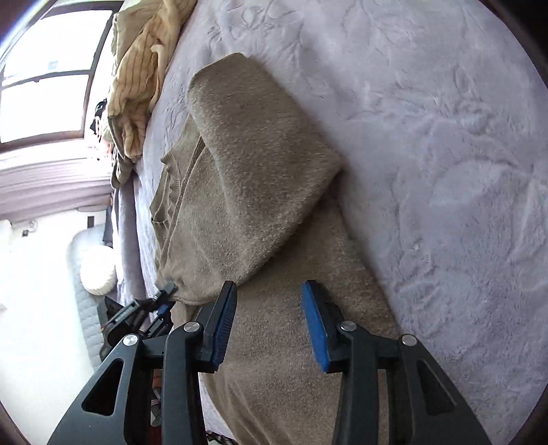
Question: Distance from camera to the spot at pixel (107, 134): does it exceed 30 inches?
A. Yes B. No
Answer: B

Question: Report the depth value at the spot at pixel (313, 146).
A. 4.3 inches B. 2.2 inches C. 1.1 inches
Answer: A

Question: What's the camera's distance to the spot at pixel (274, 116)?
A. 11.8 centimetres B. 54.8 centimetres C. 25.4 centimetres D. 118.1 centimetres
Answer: A

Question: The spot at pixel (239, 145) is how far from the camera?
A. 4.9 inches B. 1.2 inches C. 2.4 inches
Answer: A

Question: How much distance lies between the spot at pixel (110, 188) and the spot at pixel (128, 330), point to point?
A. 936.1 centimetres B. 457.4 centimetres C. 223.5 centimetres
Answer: C

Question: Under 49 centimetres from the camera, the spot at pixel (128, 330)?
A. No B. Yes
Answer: B

